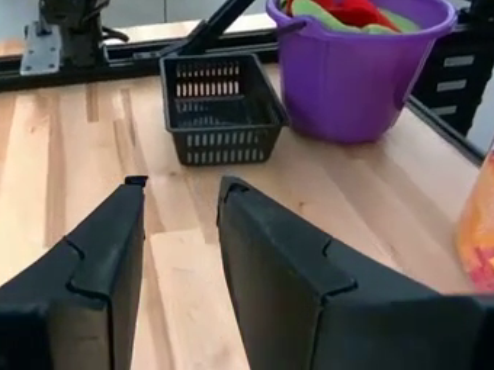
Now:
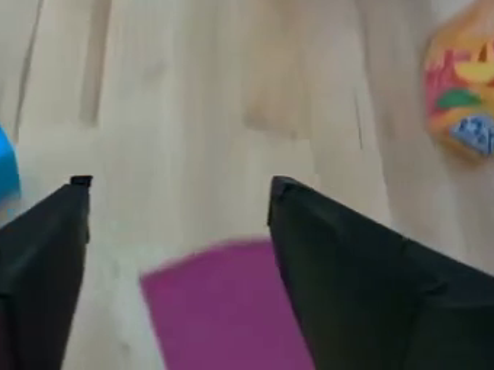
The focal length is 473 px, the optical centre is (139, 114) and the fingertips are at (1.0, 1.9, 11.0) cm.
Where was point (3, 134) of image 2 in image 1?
out of view
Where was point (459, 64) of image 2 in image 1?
[493, 259]
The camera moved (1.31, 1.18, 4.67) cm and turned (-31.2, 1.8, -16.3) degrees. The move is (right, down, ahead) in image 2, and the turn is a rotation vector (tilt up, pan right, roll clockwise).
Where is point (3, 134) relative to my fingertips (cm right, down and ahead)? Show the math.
Same point in image 1: out of view, so can't triangulate
Estimated depth ≈ 19.4 cm
Right of the camera = (x − centre x) × depth / focal length = (3 − 139) × 19.4 / 473 = -5.6 cm
Down from the camera = (y − centre y) × depth / focal length = (134 − 114) × 19.4 / 473 = 0.8 cm
From the fingertips = (right, down, depth) − fingertips = (-5.6, 0.8, 19.4) − (1.0, 1.9, 11.0) = (-6.6, -1.1, 8.4) cm
Between the fingers? no
